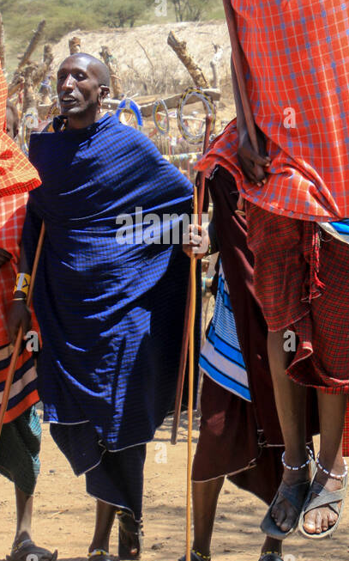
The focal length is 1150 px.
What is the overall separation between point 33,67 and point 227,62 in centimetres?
1496

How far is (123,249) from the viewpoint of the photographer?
610 cm

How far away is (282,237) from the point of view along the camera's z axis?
4.52 metres

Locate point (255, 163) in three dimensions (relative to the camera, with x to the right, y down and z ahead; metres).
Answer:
(0.31, -0.46, 4.50)

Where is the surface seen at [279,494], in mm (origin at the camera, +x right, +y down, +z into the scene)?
(421, 859, 4649)

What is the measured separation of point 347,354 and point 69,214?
202cm

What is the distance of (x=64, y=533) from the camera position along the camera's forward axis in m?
7.05

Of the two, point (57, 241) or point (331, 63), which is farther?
point (57, 241)

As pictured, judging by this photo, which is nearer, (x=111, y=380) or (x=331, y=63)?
(x=331, y=63)

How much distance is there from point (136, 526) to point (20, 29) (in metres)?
38.8

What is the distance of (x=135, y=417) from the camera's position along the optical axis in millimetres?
6083

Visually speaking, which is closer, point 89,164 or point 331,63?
point 331,63

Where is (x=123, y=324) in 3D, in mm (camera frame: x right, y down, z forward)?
(-272, 231, 6086)

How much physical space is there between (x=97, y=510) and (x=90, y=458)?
34 cm

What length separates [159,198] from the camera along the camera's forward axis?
20.3 feet

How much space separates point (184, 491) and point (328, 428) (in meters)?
3.28

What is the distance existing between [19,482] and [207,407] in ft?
4.25

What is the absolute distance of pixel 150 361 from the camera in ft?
20.1

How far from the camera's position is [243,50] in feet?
15.1

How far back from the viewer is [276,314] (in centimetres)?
453

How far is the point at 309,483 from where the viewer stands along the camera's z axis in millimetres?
4662
